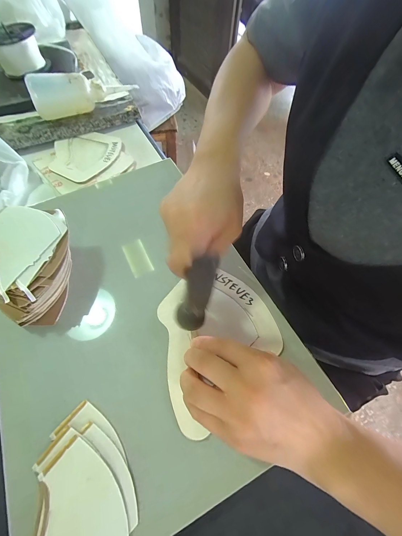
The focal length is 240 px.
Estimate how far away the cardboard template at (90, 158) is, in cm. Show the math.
Opposite edges: (48, 167), (121, 149)
Physical span ~ 13.6 cm
Span in the image = sqrt((121 - 48)**2 + (167 - 149)**2) = 75 px
Depth = focal length * physical span / span in the image = 240 * 13.6 / 75 = 43.5 cm
